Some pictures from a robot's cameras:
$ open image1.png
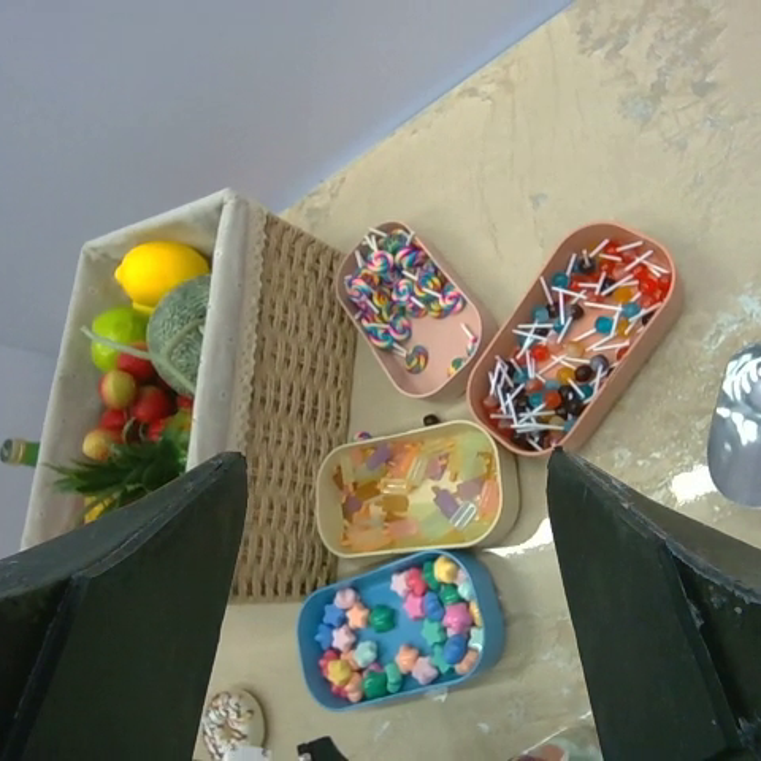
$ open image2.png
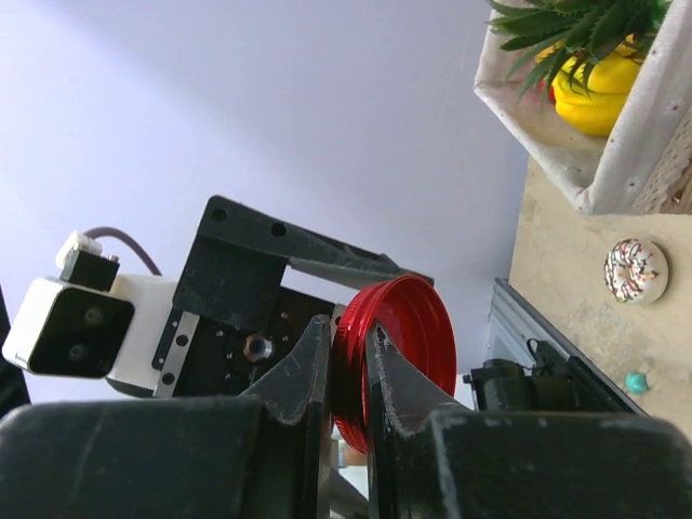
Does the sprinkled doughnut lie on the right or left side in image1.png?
left
